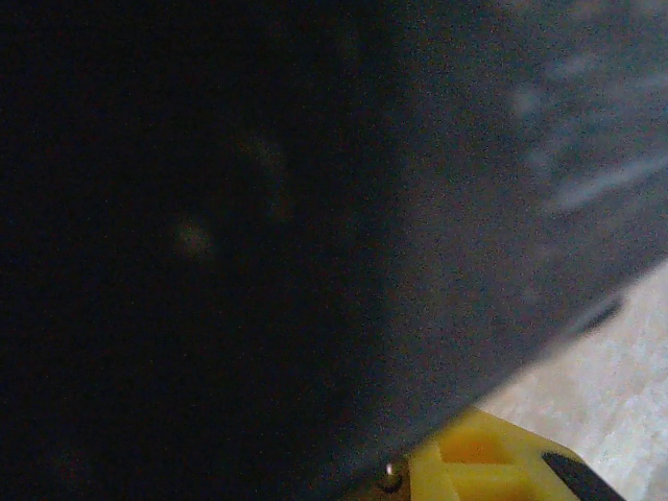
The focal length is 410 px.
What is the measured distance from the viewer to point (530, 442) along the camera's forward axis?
65mm

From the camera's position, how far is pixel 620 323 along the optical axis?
0.706 ft

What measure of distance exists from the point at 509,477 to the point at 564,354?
15.3 centimetres

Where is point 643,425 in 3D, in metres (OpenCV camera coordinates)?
(0.193, 0.105, 0.248)

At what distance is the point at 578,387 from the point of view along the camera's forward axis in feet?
0.65

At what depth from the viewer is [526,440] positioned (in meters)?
0.07

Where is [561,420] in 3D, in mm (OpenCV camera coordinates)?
(111, 79, 192)

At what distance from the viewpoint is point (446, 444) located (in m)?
0.07

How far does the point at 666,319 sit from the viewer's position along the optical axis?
0.819 ft

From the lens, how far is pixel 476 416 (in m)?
0.07

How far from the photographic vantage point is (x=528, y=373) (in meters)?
0.17

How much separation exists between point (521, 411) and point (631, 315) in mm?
103

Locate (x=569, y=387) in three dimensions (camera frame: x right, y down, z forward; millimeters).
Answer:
(115, 63, 192)

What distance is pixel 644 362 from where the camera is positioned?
0.24m
